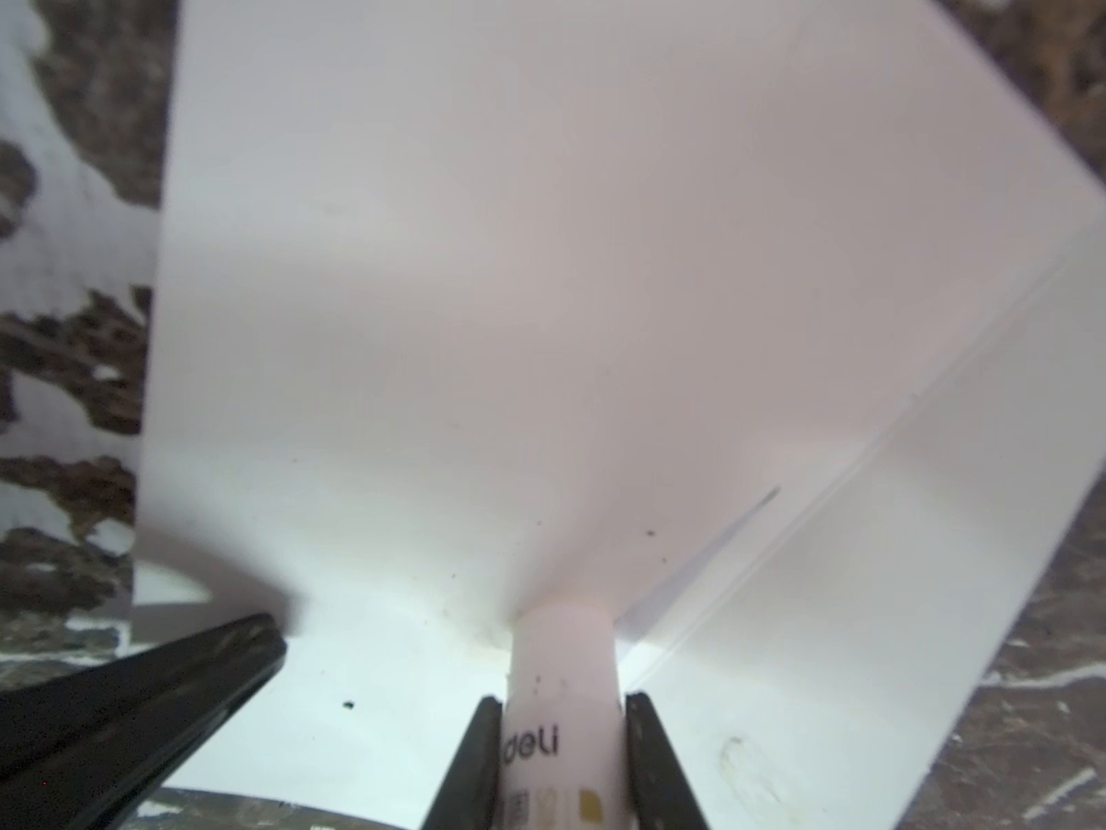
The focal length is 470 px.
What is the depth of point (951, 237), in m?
0.064
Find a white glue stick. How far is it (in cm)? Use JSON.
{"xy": [565, 736], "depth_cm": 7.7}
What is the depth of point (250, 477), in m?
0.080
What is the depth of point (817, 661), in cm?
11.4
